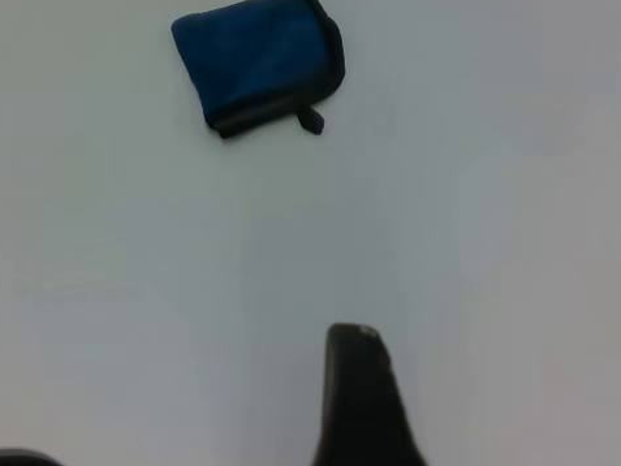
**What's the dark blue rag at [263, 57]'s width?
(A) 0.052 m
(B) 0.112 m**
B

